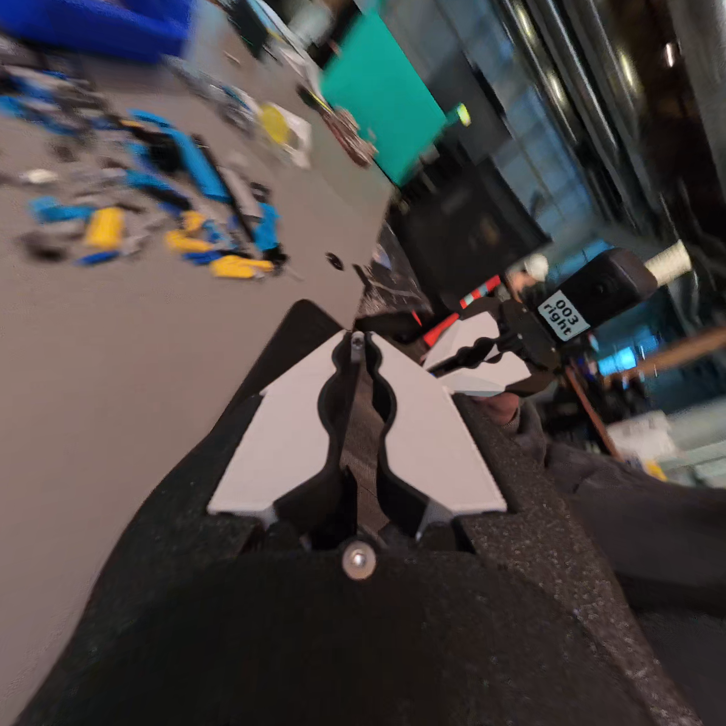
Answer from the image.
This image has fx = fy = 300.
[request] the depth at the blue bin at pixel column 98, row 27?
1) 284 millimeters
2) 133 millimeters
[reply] 1)
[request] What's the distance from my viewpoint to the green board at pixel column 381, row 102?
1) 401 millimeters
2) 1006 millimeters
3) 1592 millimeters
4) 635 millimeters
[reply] 2)
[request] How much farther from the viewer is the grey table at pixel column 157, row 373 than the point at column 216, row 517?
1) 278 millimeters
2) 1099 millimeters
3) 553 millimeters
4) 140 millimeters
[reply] 4)
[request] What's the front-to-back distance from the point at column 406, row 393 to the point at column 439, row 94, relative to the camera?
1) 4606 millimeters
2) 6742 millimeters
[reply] 1)
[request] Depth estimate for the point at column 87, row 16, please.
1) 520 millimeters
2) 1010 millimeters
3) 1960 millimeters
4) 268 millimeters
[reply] 4)
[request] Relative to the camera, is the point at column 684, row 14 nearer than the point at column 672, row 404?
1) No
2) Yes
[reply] 2)
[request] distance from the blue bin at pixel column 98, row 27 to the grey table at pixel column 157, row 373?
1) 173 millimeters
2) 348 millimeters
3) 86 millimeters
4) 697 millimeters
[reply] 2)
